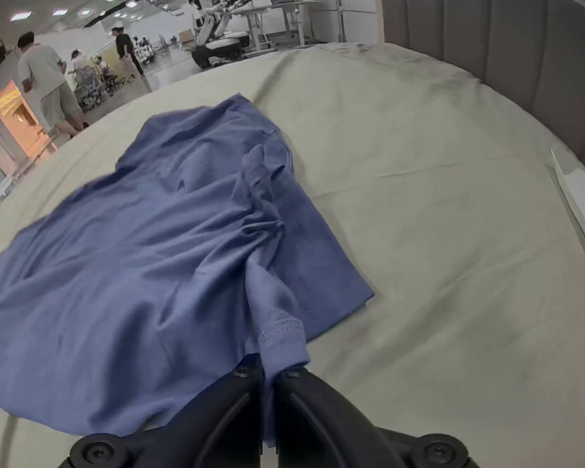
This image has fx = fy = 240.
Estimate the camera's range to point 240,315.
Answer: 0.133 metres
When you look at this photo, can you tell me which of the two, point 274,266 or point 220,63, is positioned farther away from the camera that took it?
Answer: point 220,63
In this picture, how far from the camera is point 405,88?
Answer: 0.344 metres
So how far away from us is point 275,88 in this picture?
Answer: 0.382 metres
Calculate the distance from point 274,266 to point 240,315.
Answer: 0.039 metres
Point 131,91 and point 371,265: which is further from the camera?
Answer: point 131,91
